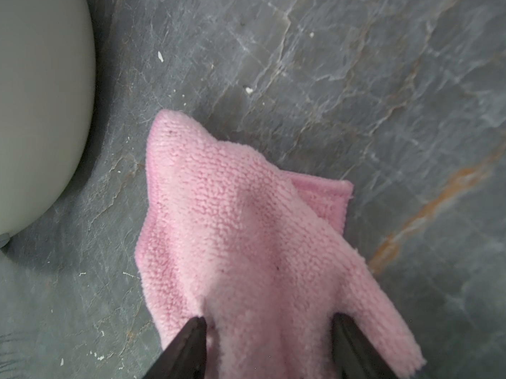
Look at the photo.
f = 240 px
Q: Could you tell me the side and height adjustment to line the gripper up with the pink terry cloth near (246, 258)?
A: Left by 1.0 centimeters, up by 2.4 centimeters.
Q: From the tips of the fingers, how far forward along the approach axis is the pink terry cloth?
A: 1.1 centimeters.
